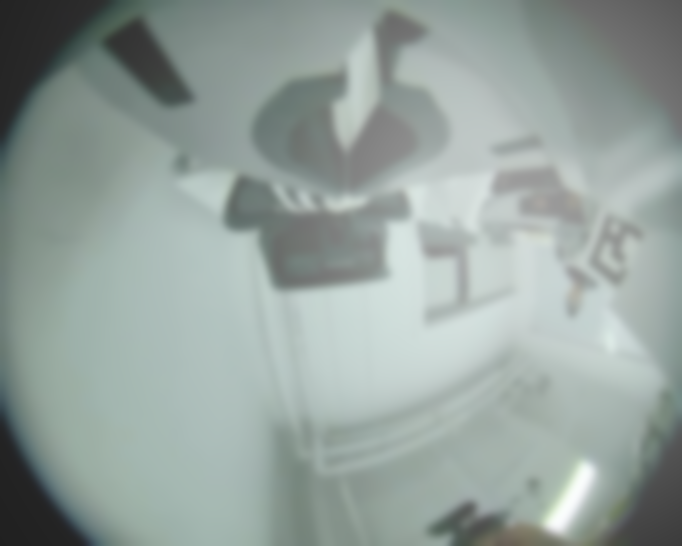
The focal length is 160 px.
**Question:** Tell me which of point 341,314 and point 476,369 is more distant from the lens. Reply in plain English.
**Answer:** The farther one is point 476,369.

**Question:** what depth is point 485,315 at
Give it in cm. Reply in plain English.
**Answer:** It's 161 centimetres away.

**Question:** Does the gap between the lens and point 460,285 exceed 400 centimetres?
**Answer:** No

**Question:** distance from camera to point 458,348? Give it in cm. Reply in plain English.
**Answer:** Estimated at 154 centimetres.

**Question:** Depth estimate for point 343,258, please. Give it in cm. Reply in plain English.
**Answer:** Close to 31 centimetres.

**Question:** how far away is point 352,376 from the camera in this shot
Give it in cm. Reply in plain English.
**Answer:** Approximately 131 centimetres.

